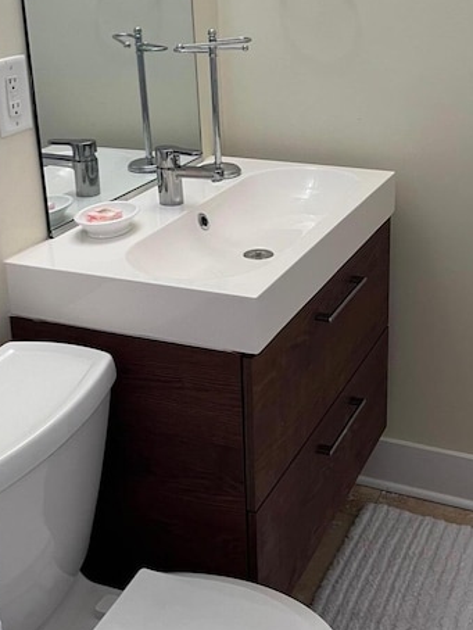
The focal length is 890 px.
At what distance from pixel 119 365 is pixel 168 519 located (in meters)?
0.29

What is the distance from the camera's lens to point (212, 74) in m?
1.85

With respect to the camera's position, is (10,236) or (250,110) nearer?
(10,236)

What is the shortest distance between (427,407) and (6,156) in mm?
1248

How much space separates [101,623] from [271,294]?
0.53m

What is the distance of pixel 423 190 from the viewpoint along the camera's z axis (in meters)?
2.05

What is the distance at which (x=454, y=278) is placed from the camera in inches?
82.7

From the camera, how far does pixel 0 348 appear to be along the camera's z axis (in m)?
1.48

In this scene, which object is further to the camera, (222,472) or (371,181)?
(371,181)

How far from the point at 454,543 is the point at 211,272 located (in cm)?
96

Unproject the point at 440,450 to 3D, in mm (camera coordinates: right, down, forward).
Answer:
(518, 342, 2284)

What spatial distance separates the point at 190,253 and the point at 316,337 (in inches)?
11.5

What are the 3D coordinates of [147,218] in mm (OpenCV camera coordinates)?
(-171, -188, 1743)

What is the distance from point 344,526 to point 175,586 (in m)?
0.91

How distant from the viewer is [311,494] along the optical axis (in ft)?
5.74

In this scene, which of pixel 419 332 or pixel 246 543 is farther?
pixel 419 332

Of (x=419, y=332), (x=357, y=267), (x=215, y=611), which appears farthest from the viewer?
(x=419, y=332)

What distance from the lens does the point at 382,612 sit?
78.0 inches

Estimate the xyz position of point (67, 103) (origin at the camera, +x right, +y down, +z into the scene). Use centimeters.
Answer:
(-31, -39, 165)

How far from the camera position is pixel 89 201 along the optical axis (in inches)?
69.4

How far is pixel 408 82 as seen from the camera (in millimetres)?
1961

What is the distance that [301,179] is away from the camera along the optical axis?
202 cm

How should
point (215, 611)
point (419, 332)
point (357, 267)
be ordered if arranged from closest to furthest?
point (215, 611)
point (357, 267)
point (419, 332)
